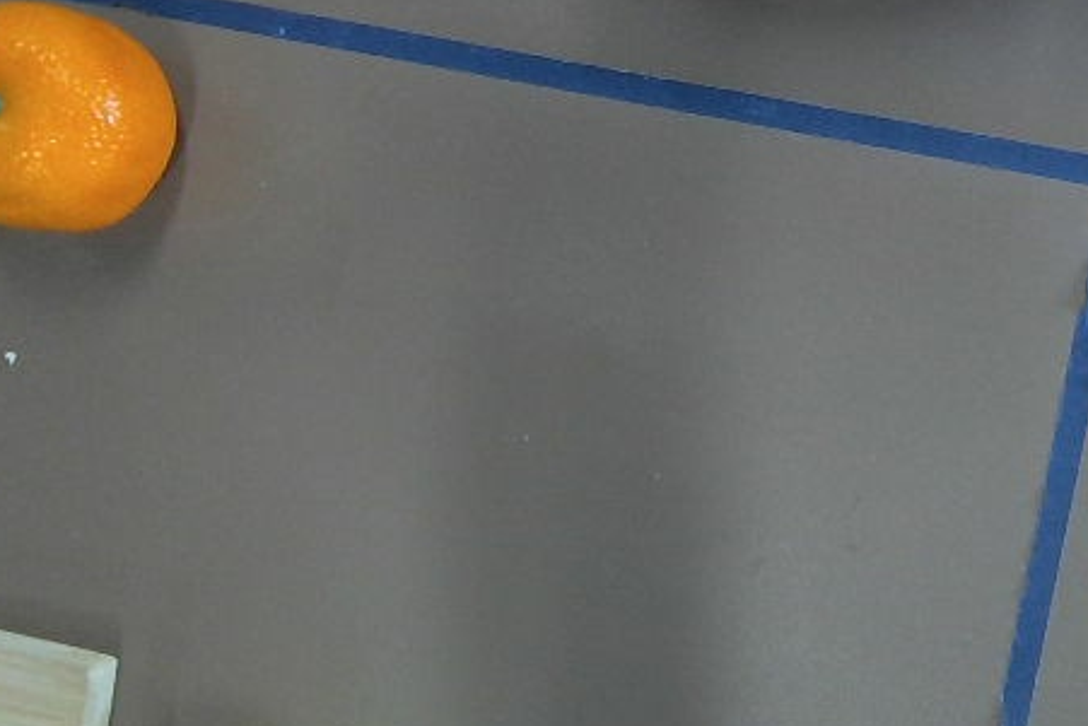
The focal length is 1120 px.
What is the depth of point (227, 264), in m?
0.386
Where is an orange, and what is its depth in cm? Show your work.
Position in the image: (44, 116)
Edges: (55, 3), (55, 230)
Span in pixels = 230 - 3 = 227 px
Physical span: about 7.2 cm
Depth = focal length * physical span / span in pixels = 1120 * 7.2 / 227 = 35.5 cm
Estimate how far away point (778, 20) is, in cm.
37.3
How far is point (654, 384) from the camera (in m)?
0.378
